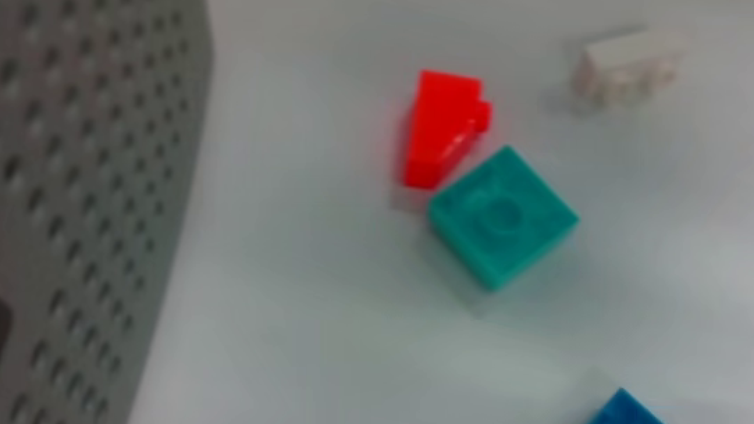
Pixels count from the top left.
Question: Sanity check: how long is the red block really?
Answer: 33 millimeters.

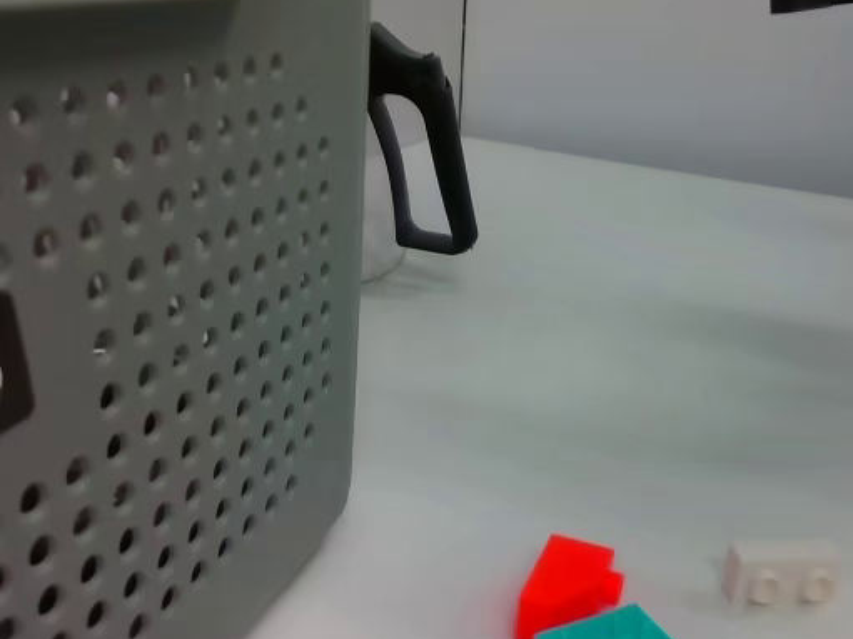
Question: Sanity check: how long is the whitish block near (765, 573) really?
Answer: 32 millimeters.

